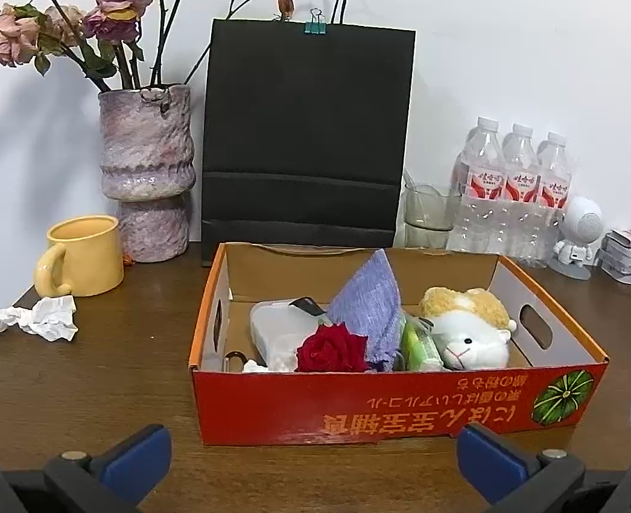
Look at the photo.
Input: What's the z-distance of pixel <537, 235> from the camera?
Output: 67.6cm
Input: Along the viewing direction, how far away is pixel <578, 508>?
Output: 7.3cm
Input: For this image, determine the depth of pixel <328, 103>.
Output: 53.7cm
